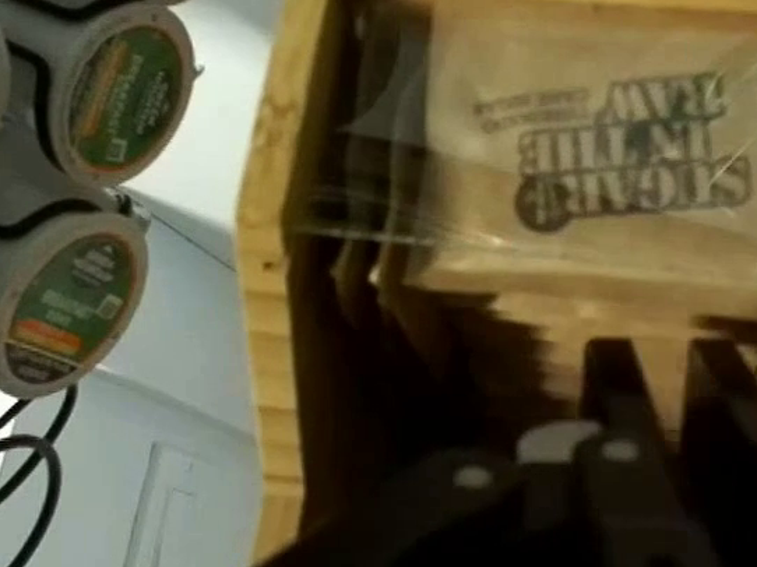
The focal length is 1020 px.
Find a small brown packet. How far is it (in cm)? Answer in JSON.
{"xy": [615, 119], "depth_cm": 16.3}
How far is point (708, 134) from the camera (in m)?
0.161
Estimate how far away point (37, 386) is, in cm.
24.6
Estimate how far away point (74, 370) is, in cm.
25.7
